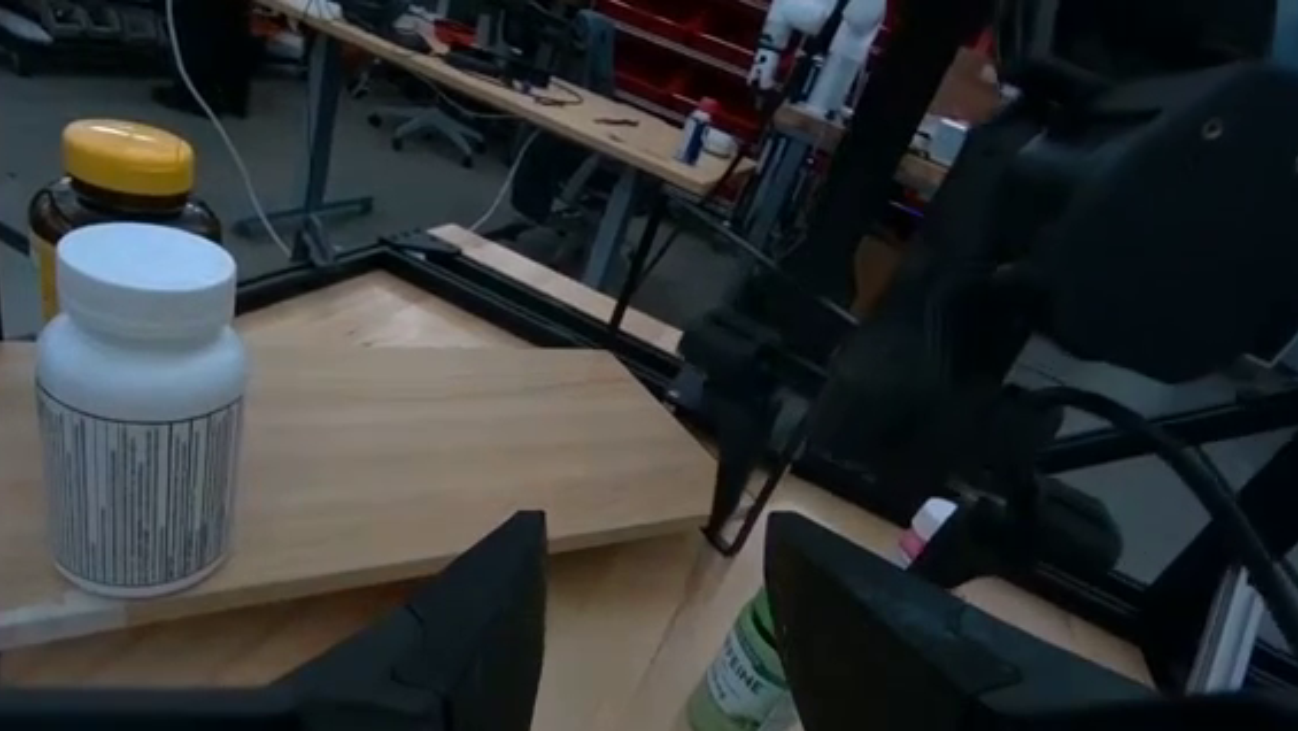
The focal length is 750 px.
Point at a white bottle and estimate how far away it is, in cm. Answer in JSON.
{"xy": [141, 348], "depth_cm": 23.4}
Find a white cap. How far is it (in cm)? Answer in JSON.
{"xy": [145, 276], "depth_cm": 22.8}
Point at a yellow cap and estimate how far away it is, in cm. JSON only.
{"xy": [125, 157], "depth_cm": 29.0}
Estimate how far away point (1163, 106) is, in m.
0.188
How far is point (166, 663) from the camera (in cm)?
31.2
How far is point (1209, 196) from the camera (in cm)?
18.3
